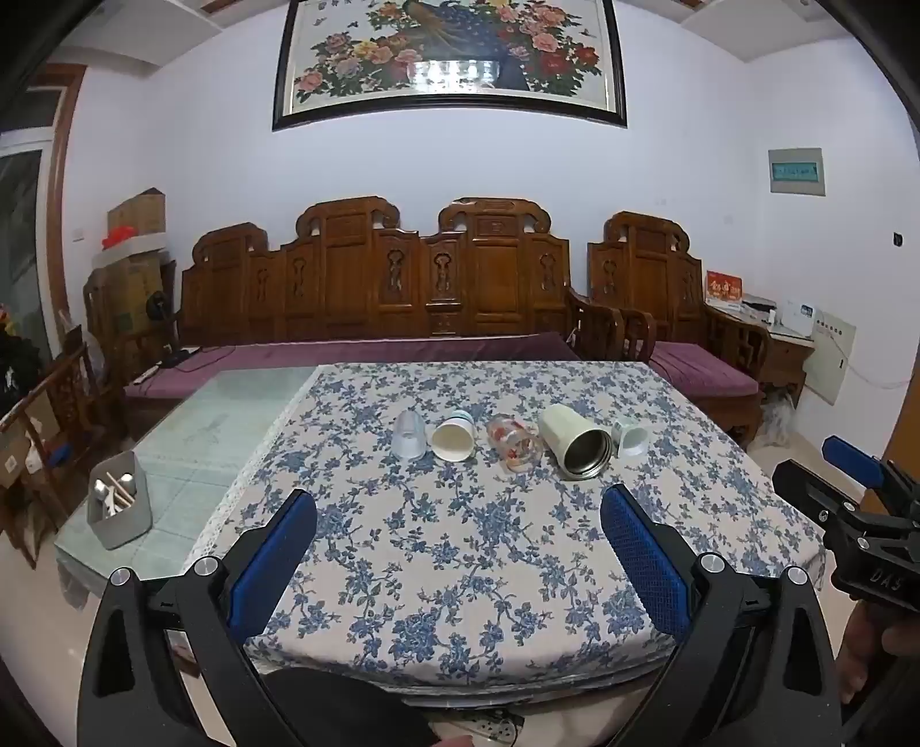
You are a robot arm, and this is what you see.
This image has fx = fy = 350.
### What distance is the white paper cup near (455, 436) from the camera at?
The white paper cup near (455, 436) is at a depth of 57.4 cm.

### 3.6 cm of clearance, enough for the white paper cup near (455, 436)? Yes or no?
No

